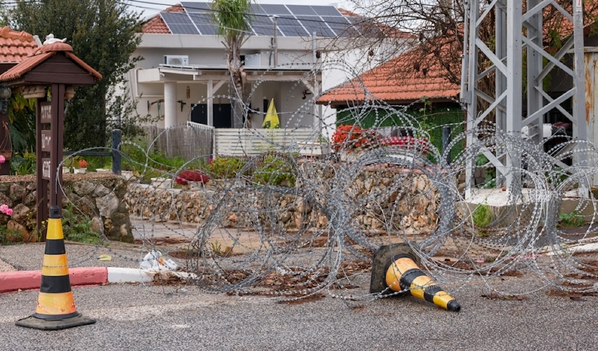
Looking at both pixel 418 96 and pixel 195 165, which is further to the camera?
pixel 195 165

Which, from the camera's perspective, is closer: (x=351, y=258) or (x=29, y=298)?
(x=29, y=298)

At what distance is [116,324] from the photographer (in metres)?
6.72

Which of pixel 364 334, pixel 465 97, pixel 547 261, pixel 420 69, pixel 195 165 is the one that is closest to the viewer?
pixel 364 334

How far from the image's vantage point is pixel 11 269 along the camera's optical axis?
358 inches

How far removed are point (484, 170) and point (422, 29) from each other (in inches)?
145

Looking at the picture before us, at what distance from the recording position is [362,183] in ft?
60.5

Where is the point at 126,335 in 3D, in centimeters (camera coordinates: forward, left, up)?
(636, 135, -126)

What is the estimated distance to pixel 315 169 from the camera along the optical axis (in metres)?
10.2

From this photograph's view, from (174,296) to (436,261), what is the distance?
337 cm

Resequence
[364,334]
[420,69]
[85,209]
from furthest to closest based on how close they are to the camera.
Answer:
[420,69]
[85,209]
[364,334]

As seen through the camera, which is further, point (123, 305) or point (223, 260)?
point (223, 260)

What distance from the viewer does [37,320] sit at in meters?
6.62

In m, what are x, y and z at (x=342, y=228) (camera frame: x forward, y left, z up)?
(7.67, -0.42, -0.50)

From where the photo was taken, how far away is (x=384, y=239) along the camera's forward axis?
15.0 m

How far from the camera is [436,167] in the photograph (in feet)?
29.0

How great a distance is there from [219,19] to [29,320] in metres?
26.4

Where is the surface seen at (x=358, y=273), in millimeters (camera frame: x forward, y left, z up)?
(8938, -655, -1077)

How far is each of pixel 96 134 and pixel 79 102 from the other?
1301 millimetres

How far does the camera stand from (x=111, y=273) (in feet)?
29.1

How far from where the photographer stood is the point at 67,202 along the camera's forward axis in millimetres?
11773

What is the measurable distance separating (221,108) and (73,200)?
2705cm

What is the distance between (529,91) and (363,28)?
220 inches
